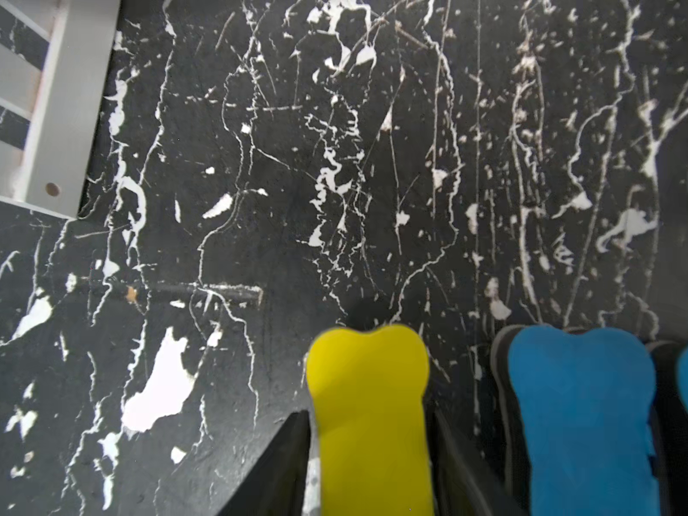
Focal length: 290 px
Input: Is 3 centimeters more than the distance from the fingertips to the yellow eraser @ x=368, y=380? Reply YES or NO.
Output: YES
